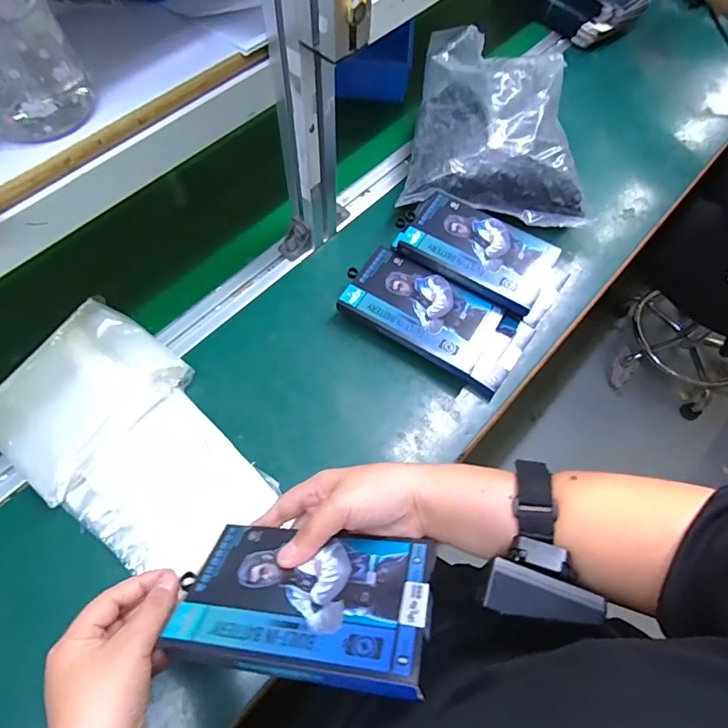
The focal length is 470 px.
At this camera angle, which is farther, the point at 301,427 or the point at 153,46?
the point at 301,427

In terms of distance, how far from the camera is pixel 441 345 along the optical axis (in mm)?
503

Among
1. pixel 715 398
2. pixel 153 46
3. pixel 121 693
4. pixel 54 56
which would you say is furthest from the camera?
pixel 715 398

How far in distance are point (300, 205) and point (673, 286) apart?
924 millimetres

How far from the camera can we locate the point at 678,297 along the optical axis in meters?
1.054

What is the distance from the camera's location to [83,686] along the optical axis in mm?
275

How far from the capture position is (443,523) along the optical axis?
32.8cm

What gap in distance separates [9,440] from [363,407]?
0.346 m

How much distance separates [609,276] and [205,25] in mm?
517

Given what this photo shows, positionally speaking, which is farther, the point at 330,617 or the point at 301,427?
the point at 301,427

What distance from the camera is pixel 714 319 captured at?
997mm

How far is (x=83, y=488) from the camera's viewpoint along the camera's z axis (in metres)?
0.457

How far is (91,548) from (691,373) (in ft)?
4.926

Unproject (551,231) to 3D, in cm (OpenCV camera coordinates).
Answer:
(24.5, -17.4, 61.1)

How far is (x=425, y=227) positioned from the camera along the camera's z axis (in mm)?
550

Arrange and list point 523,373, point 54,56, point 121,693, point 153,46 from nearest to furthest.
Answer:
1. point 121,693
2. point 54,56
3. point 153,46
4. point 523,373

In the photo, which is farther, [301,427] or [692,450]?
[692,450]

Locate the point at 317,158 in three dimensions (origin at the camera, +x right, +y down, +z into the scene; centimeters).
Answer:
(-4.7, -20.9, 47.6)

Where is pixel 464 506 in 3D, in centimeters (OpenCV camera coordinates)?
(6.9, 9.8, 32.0)

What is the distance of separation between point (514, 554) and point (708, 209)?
3.142 ft

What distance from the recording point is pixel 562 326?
1.830 feet

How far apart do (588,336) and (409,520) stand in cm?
122.8

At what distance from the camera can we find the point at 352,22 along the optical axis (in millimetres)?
337
